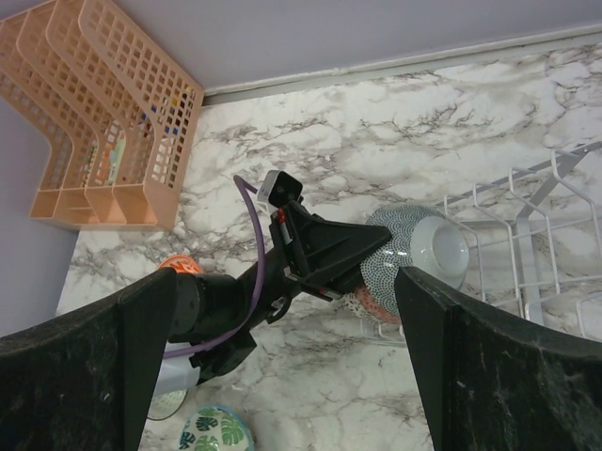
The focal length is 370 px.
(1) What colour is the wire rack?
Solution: The wire rack is white.
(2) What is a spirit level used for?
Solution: A spirit level is used to check whether a surface is perfectly horizontal or vertical.
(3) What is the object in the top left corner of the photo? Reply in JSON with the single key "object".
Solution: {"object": "plastic organiser"}
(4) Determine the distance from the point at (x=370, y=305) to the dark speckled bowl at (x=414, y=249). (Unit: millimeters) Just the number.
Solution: 94
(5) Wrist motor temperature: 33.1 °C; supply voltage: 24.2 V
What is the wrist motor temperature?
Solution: 33.1 °C
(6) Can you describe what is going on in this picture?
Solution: A black robot gripper is reaching for a speckled dish beside a wire rack on a marble-patterned surface, with a plastic organiser and some other dishes nearby.
